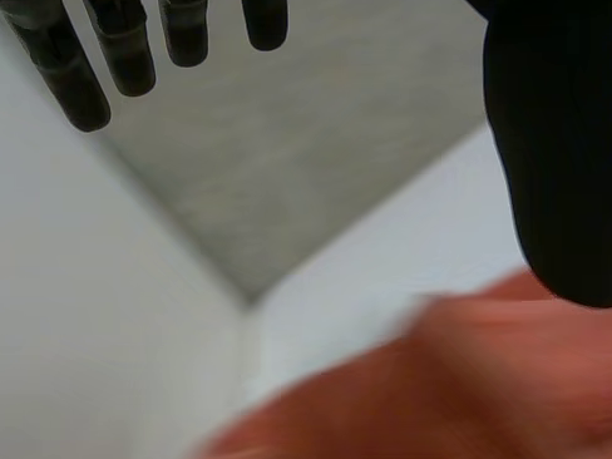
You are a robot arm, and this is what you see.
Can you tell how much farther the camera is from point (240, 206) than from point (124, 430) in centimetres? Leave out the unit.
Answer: 25.3
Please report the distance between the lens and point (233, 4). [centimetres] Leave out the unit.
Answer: 51.8
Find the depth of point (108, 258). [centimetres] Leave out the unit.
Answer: 43.5
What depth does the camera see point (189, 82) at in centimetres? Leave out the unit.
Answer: 53.7
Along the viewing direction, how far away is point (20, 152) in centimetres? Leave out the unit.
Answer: 43.2
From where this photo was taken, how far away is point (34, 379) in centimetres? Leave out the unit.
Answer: 29.8
